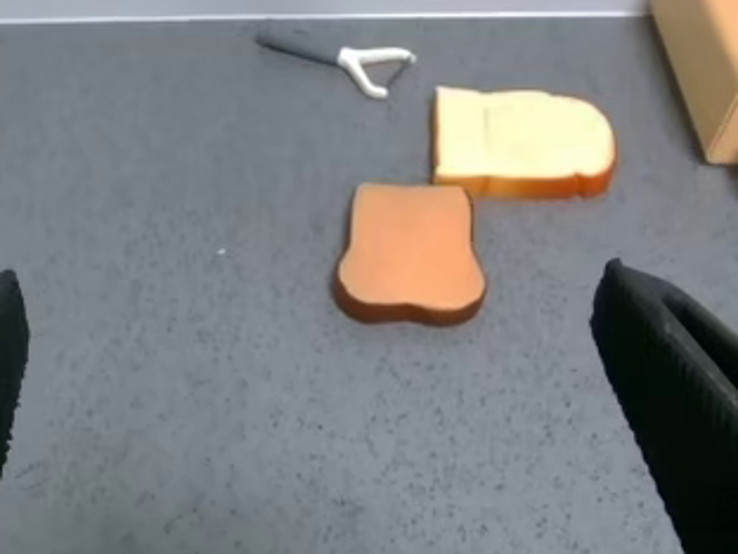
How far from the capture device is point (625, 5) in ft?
2.464

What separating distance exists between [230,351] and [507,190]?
241 mm

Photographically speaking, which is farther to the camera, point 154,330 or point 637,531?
point 154,330

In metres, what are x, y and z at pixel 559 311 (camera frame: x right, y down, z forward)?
(0.123, 0.024, 0.528)

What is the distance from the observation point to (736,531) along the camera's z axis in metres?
0.092

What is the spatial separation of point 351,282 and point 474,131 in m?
0.182

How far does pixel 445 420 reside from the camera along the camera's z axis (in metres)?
0.469

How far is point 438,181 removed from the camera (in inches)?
22.97

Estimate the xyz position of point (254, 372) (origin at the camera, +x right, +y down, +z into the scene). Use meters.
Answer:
(-0.074, 0.061, 0.482)

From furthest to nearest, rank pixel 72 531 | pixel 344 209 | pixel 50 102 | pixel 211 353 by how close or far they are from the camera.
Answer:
1. pixel 50 102
2. pixel 344 209
3. pixel 211 353
4. pixel 72 531

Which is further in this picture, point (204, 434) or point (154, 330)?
point (154, 330)

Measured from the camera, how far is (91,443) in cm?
44.1

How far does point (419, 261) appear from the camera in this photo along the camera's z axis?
1.707 ft

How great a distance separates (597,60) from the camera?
711mm

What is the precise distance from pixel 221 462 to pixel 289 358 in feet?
0.277

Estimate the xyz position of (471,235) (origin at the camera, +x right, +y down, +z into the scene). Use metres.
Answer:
(0.068, -0.027, 0.540)

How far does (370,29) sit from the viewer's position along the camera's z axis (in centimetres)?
73.2

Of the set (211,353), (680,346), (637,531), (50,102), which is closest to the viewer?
(680,346)

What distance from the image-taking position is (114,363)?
0.480 meters

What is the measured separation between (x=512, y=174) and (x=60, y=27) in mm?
461

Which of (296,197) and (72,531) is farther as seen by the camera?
(296,197)

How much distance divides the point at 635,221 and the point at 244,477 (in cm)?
33.7

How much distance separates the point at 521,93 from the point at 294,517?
0.391 metres
